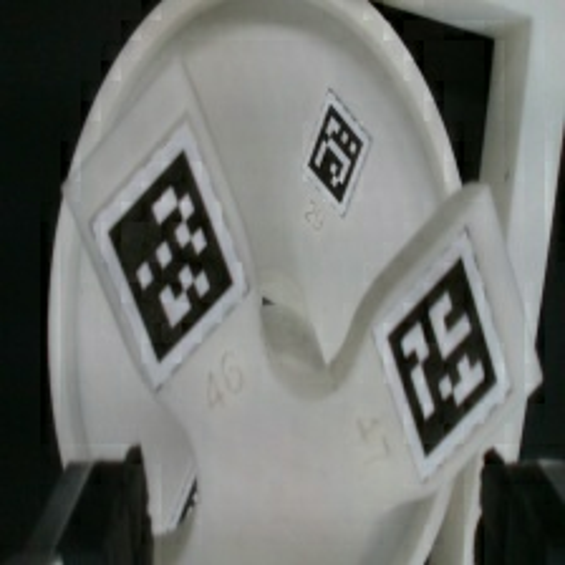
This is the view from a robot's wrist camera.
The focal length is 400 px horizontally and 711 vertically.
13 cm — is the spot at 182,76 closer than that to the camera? yes
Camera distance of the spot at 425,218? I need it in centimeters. 20.6 cm
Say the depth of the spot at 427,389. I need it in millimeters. 96 mm
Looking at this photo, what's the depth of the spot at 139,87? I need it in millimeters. 185 mm
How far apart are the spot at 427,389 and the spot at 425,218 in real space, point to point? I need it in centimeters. 12.1 cm
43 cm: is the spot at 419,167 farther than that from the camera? no
